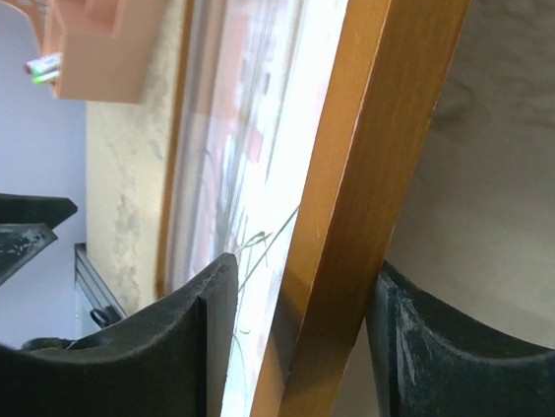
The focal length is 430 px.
Query: Which lies at the greater depth: point [13, 207] or point [399, 235]?
Result: Point [13, 207]
Query: Now determine: point [194, 391] or point [278, 147], which is farther from the camera?
Result: Point [278, 147]
Query: How far away from the viewer does point [56, 76] sit?
Result: Around 470 mm
Query: Compared with point [314, 38], is point [352, 170] closer to the camera? (yes/no)
Result: Yes
